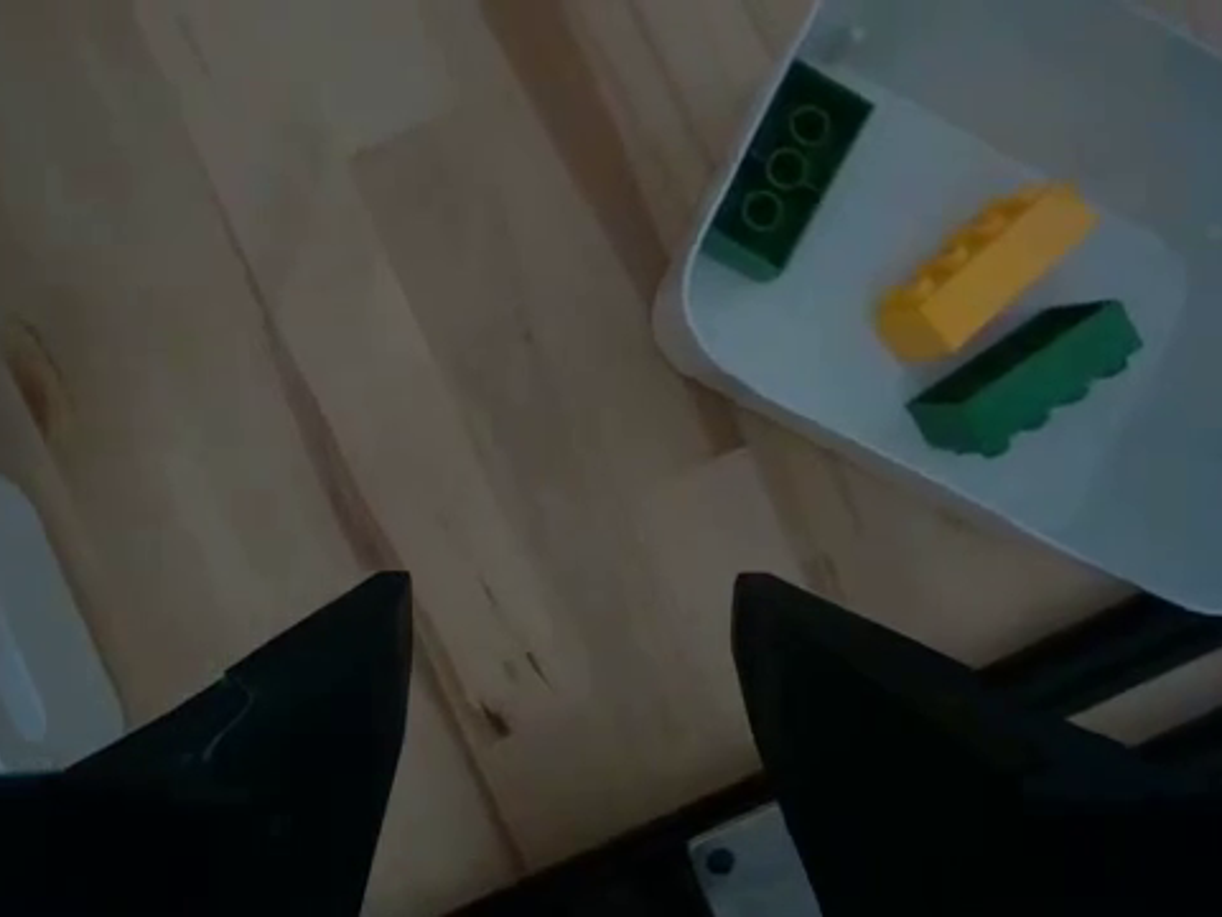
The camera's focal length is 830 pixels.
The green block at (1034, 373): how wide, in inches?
1.1 in
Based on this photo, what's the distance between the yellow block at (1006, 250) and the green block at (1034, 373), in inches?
1.6 in
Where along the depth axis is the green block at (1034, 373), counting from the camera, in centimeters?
26.6 cm
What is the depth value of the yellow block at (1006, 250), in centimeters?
26.3 cm
